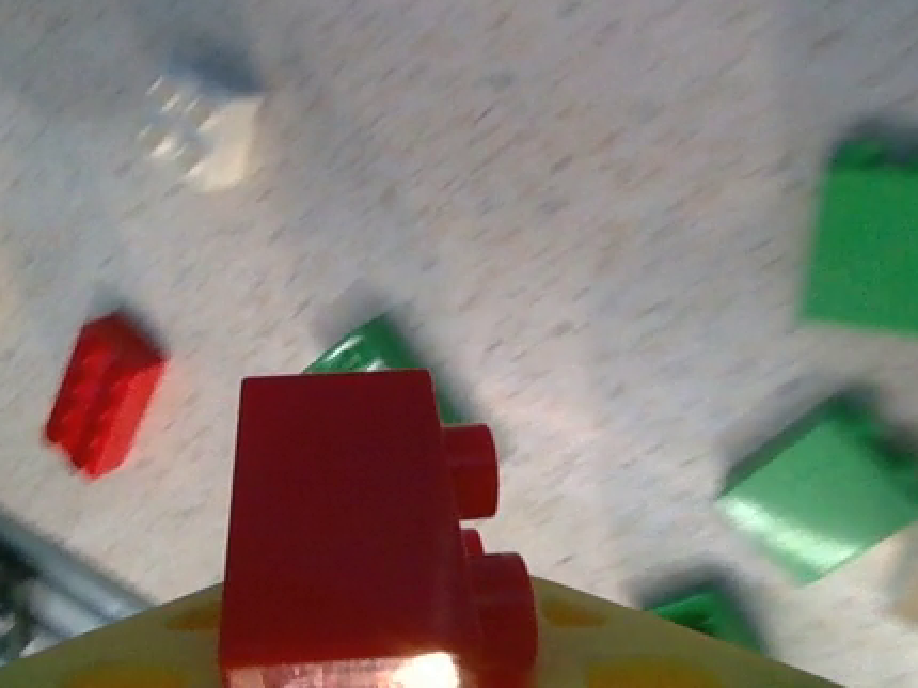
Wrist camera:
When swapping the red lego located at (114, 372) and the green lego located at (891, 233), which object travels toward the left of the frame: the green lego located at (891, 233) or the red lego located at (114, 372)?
the green lego
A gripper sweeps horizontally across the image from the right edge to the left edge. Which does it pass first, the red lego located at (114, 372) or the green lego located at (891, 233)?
the green lego
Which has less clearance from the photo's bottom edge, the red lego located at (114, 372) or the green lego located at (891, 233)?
the red lego
